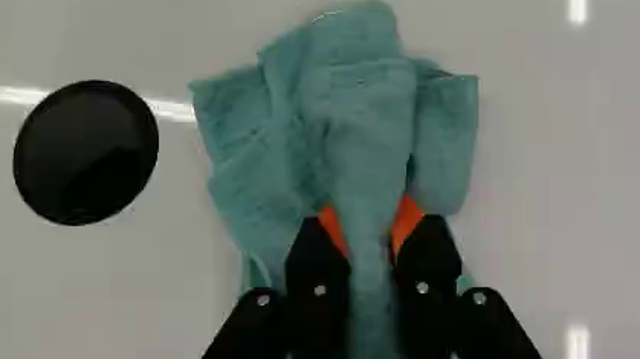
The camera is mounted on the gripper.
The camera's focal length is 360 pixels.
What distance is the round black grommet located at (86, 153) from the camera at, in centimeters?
22.3 centimeters.

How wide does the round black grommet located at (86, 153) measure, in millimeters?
93 millimeters.

